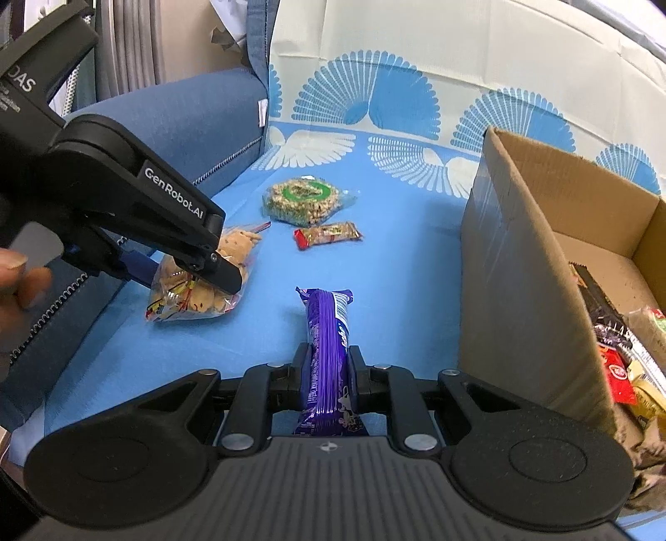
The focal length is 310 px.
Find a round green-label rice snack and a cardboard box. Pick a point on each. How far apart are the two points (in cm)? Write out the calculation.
Round green-label rice snack: pixel (301, 202), depth ≈ 33.4 cm
Cardboard box: pixel (535, 322), depth ≈ 10.4 cm
Difference across the image ≈ 15.3 cm
Depth difference = 33.4 − 10.4 = 23.0 cm
Straight-line distance = √(difference across the image² + depth difference²) = √(15.3² + 23.0²) = 27.6 cm
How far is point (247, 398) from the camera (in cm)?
7.5
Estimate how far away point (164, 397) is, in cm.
7.3
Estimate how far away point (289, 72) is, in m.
0.489
